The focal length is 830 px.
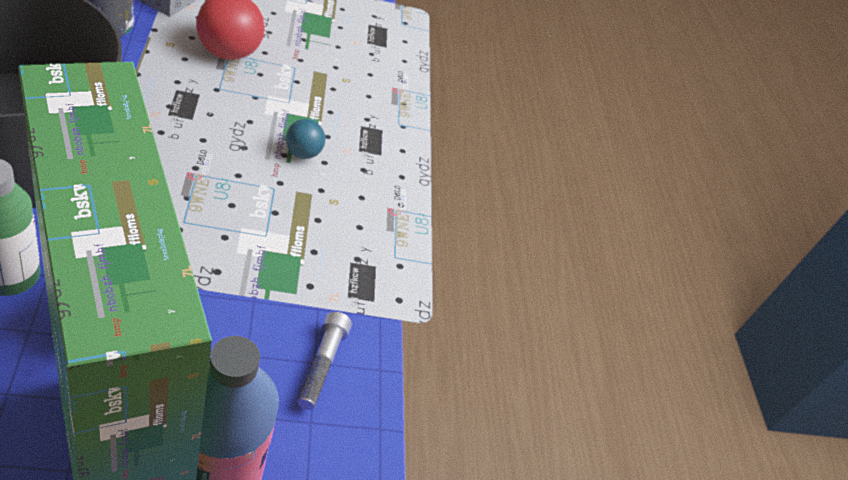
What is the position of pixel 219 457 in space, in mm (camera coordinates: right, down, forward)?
(-133, 141, 536)

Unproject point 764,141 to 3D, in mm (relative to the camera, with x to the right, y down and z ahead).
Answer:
(1134, -328, 2750)

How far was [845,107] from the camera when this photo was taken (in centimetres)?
304.2

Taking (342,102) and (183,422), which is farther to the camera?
(342,102)

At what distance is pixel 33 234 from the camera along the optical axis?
673mm

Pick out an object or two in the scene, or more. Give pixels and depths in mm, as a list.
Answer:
- ball (305,139): 862 mm
- bolt (324,358): 709 mm

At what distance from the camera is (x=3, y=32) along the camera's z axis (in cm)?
82.5

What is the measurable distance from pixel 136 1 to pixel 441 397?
1.058 metres

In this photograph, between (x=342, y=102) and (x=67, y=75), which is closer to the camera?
(x=67, y=75)

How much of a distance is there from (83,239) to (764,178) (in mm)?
2561

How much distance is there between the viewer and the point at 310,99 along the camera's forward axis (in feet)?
3.156

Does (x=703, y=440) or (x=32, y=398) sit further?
(x=703, y=440)

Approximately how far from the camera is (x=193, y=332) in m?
0.351

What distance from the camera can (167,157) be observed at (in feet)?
2.771

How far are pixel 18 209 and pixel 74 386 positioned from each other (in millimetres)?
358

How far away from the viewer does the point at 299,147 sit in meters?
0.865

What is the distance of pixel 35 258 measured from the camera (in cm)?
69.2

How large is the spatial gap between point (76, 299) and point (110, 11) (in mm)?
657
